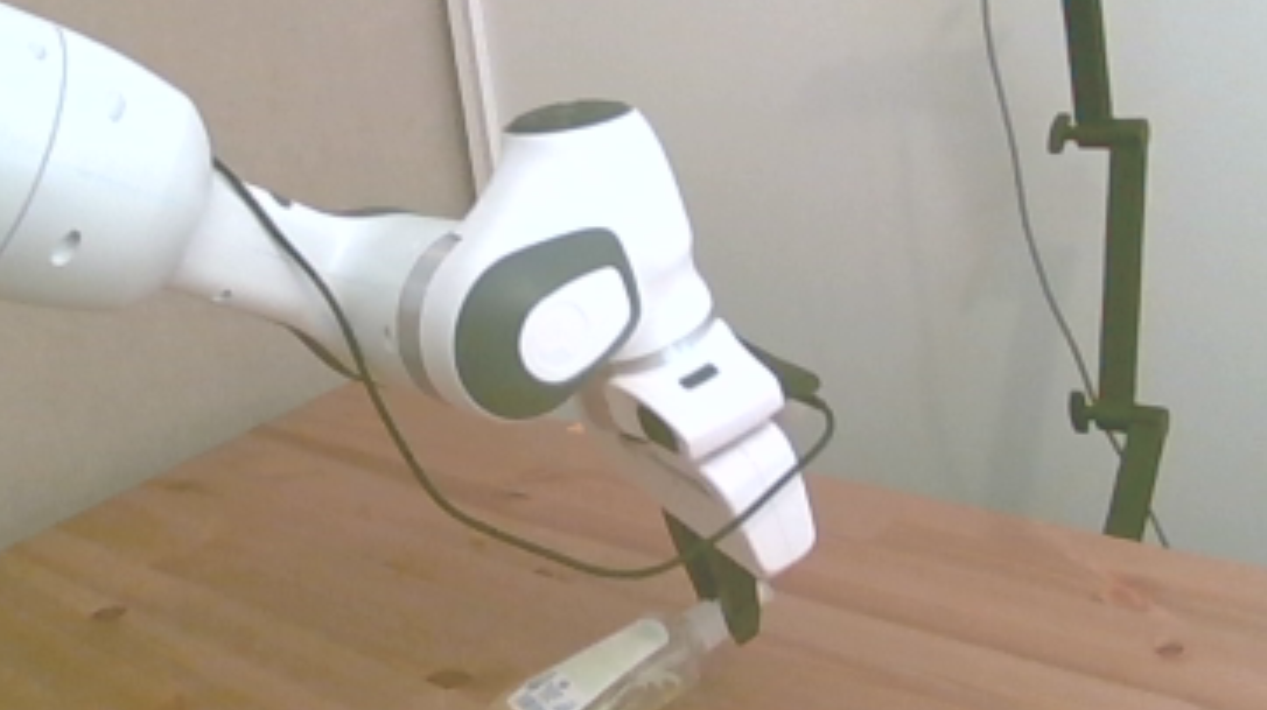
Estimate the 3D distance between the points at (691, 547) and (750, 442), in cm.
13.6
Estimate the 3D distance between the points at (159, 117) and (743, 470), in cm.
34.5
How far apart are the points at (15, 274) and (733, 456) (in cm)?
36.3
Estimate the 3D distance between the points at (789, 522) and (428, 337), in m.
0.21
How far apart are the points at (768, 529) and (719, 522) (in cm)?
3.9
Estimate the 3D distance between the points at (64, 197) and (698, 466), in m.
0.35
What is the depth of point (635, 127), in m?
0.70
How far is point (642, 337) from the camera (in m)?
0.72
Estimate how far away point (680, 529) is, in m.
0.82
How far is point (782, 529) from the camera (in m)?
0.71
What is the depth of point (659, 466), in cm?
78.2
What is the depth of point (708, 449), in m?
0.69
